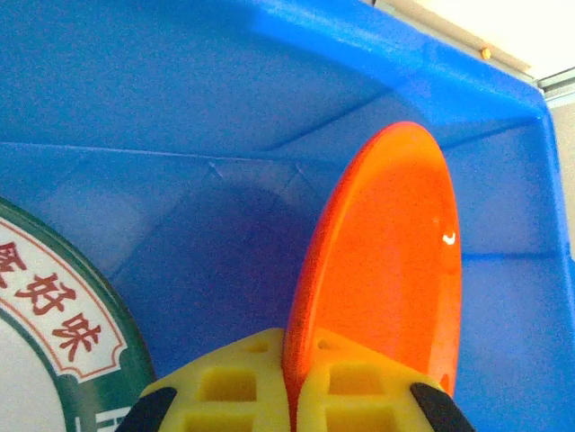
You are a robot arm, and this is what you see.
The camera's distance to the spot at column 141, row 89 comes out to nine centimetres.
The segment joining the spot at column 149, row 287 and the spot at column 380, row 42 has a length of eleven centimetres.
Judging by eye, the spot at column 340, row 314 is thirteen centimetres from the camera.
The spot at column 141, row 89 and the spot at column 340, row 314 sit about ten centimetres from each other.
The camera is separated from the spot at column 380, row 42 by nine centimetres.
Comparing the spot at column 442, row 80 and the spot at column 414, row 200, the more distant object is the spot at column 414, row 200.
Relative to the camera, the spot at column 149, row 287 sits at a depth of thirteen centimetres.
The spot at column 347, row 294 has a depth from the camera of thirteen centimetres.
